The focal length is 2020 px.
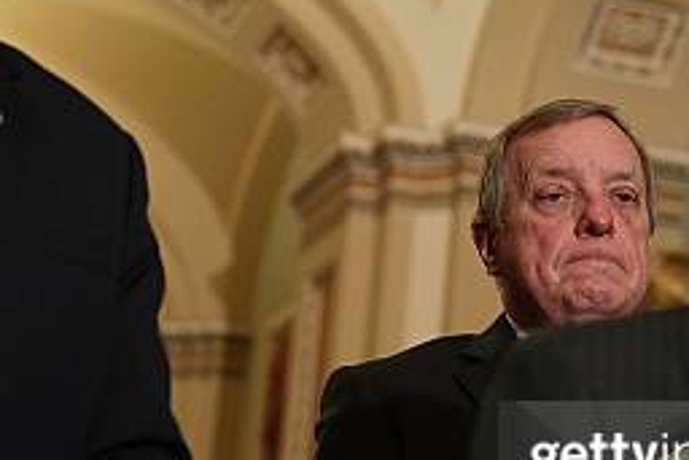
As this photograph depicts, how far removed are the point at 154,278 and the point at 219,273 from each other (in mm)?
12181

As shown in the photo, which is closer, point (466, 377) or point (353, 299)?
point (466, 377)

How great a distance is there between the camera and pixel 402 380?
2119 mm

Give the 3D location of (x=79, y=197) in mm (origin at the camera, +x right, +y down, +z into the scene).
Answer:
(-250, -30, 1906)

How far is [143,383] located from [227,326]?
40.3 ft

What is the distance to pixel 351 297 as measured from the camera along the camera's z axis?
10.1m

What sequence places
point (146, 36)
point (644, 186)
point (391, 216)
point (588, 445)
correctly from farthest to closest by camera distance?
point (146, 36) > point (391, 216) > point (644, 186) > point (588, 445)

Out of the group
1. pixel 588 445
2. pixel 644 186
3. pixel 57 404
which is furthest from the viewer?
pixel 644 186

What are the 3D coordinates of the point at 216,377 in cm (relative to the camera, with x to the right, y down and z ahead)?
(-89, 103, 1407)

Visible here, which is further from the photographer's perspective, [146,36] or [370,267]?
[146,36]

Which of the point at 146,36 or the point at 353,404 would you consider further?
the point at 146,36

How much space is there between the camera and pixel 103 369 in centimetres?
187

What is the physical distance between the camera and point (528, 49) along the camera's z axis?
9783 millimetres

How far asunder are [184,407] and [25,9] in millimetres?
3098

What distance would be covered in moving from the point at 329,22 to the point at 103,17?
2.88 m

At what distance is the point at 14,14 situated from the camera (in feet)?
41.6

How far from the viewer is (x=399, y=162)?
9.98m

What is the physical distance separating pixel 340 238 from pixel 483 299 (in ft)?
3.31

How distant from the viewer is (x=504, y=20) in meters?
9.81

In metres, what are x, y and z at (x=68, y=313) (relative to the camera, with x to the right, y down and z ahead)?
(-0.25, 0.08, 1.83)

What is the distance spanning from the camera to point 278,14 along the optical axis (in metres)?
10.6

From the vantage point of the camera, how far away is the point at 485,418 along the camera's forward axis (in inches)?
56.0

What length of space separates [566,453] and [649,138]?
27.5 ft
